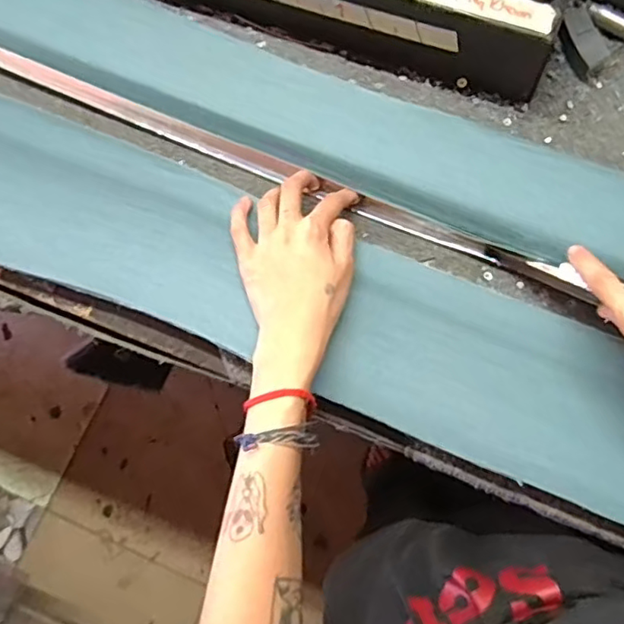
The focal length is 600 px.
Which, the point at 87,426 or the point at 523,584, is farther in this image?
the point at 87,426

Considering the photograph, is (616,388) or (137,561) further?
(137,561)

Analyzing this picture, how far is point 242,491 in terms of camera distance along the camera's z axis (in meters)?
0.376

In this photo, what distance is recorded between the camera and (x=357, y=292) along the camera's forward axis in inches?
17.18

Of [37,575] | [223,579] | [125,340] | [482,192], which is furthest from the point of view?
[37,575]

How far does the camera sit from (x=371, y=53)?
1.645ft

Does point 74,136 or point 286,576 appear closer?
point 286,576

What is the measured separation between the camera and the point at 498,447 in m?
0.407

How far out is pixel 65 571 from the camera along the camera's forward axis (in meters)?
1.433

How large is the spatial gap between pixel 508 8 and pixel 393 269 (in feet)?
0.682

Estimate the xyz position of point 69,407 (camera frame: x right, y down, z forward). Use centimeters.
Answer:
(-59.6, 23.0, 157.9)

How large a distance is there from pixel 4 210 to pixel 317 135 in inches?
9.91

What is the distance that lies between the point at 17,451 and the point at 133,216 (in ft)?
4.193

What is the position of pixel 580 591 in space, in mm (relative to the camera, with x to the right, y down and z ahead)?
(173, 179, 384)

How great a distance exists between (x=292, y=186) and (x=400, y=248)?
97 mm

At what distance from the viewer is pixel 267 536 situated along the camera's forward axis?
36.2 cm

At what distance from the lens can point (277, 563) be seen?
1.181 feet

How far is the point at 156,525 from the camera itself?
1.486 metres

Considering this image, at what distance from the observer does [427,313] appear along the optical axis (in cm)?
42.7

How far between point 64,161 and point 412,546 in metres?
0.413

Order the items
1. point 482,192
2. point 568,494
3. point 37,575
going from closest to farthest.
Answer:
point 568,494 → point 482,192 → point 37,575

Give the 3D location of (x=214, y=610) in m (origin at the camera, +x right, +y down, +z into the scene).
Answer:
(-0.052, 0.165, 0.355)

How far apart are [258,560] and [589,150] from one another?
38.8 centimetres
